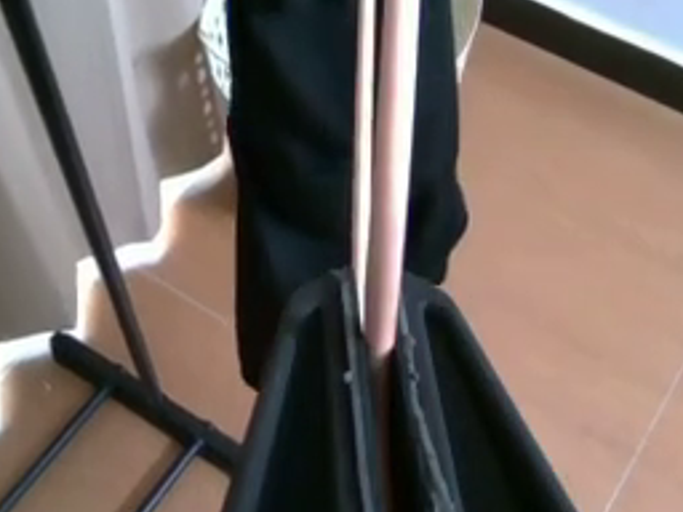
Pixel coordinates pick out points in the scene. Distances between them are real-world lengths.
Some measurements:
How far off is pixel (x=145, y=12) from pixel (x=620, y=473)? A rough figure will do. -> 3 ft
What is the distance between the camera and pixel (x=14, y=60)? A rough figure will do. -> 3 ft
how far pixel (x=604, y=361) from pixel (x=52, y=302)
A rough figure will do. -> 3 ft
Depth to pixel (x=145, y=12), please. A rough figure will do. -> 4 ft
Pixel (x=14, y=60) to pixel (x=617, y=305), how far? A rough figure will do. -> 3 ft
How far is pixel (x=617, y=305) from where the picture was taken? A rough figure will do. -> 5 ft
